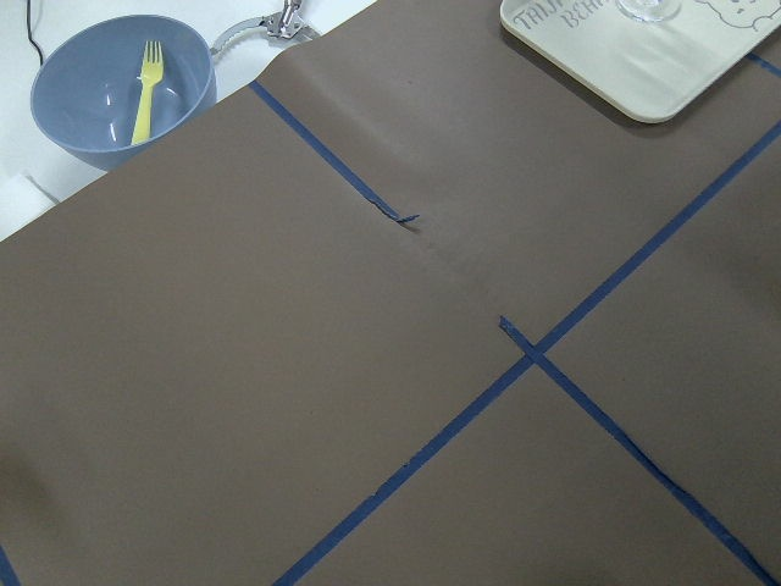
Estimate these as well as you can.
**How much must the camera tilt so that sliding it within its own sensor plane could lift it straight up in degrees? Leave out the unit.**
66

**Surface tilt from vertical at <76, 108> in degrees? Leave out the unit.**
38

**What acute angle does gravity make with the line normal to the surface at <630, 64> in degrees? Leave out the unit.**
1

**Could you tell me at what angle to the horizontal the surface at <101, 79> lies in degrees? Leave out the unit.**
43

